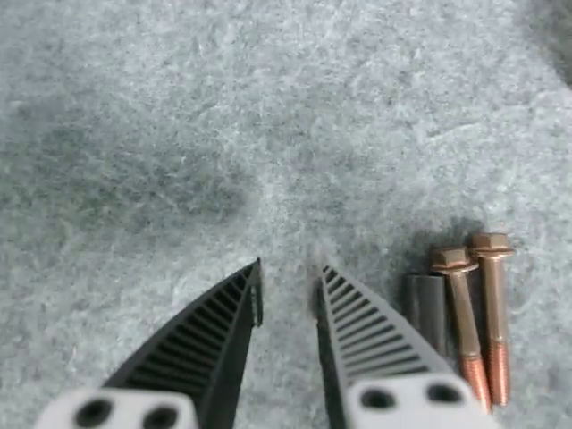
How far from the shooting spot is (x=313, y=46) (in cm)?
18.6

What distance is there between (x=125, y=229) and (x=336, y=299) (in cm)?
11.0

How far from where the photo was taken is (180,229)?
0.17 m

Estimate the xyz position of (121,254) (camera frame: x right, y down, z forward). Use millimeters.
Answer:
(-69, 17, 168)

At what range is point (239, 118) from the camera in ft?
0.59

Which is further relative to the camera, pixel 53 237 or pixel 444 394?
pixel 53 237

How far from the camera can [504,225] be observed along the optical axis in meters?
0.18

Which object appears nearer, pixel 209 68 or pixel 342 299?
pixel 342 299

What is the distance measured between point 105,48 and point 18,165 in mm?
63

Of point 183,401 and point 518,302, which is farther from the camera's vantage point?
point 518,302

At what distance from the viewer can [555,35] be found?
0.20m

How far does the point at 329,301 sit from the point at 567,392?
0.15 m

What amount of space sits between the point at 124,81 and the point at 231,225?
7.9 cm

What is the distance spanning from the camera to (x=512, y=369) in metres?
0.17

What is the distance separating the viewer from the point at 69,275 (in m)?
0.17

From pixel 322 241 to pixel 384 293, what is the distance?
3.5 centimetres

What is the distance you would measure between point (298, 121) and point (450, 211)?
0.08m

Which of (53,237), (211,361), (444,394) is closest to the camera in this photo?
(444,394)

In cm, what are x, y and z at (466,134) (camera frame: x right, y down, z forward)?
(8.3, -3.7, 18.7)

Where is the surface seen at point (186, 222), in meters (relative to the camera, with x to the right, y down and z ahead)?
(-0.042, 0.004, 0.171)

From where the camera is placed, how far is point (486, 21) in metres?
0.20

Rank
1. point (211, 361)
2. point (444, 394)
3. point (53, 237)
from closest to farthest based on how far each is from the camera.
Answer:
point (444, 394), point (211, 361), point (53, 237)

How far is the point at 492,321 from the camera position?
0.17m
